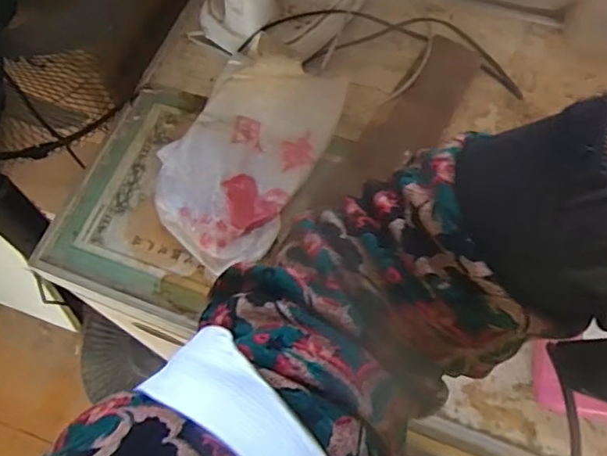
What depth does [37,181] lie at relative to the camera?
77.2 centimetres

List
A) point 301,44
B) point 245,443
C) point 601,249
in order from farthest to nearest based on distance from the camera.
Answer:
point 301,44, point 245,443, point 601,249

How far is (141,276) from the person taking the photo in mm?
648

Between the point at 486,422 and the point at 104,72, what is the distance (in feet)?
2.002

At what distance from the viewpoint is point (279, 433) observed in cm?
19.6

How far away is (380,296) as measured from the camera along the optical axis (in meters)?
0.221

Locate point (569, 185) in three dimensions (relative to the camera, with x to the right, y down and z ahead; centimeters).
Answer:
(7.9, -1.3, 17.3)

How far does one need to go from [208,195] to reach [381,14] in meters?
0.361

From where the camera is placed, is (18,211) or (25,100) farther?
(18,211)

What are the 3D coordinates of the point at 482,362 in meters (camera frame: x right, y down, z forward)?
(0.072, 0.053, 0.240)

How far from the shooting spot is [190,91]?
0.754 metres

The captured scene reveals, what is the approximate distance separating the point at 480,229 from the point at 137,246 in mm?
529

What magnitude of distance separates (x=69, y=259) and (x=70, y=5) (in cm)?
30.1

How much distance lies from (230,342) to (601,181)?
0.140 meters

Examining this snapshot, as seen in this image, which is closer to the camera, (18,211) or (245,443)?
(245,443)

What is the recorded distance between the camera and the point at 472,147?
0.221 meters

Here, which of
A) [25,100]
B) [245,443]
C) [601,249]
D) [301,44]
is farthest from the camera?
[301,44]

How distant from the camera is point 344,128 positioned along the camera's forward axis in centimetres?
70.1

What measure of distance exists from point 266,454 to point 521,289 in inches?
3.89

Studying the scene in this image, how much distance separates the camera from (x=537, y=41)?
75.6 cm

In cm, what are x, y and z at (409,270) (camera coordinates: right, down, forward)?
(3.9, 1.5, 21.3)

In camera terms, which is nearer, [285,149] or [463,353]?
[463,353]

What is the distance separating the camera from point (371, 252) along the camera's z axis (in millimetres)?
224
